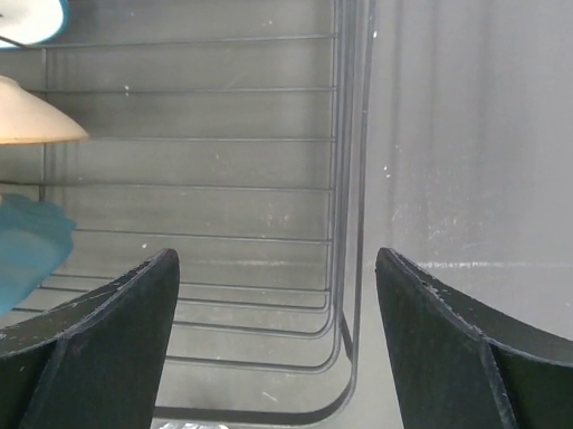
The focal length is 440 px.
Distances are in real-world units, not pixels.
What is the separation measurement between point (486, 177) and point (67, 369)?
25.5 cm

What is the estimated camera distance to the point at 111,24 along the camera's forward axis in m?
0.294

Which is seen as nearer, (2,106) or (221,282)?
(2,106)

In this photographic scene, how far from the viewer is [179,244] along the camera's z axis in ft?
0.978

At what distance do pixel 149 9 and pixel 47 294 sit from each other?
0.212m

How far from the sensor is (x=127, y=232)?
11.92 inches

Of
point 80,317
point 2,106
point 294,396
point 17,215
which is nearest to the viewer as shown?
point 80,317

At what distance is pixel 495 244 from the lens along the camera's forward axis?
269 mm

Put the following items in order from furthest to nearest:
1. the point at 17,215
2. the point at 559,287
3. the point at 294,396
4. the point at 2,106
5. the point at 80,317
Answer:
the point at 294,396
the point at 559,287
the point at 17,215
the point at 2,106
the point at 80,317

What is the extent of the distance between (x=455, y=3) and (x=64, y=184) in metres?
0.285

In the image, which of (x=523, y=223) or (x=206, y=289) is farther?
(x=206, y=289)

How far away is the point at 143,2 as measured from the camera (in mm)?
289

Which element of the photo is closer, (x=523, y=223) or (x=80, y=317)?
(x=80, y=317)

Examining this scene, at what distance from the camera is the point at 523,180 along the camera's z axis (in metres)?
0.263

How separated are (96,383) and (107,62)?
0.267m

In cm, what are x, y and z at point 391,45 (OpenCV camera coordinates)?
(6.6, -10.6, 26.9)

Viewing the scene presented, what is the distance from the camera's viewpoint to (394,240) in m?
0.277

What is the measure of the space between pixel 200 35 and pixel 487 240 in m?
0.227

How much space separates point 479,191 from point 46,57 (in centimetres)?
30.6

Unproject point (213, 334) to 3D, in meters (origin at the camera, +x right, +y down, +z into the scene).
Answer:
(-0.049, 0.081, 0.299)

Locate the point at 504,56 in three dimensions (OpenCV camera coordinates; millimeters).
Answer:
(132, -96, 260)

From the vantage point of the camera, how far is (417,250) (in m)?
0.276

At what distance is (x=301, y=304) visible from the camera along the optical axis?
0.948 ft
